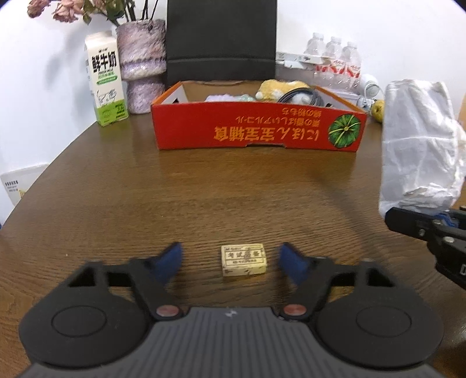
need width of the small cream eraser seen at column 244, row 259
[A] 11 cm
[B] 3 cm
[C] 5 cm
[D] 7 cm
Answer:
[B]
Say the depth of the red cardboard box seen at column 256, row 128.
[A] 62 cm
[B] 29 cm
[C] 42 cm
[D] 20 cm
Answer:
[B]
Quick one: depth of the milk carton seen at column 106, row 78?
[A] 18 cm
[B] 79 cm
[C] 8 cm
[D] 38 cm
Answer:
[D]
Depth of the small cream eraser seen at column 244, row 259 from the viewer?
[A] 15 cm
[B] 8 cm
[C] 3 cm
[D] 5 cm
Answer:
[A]
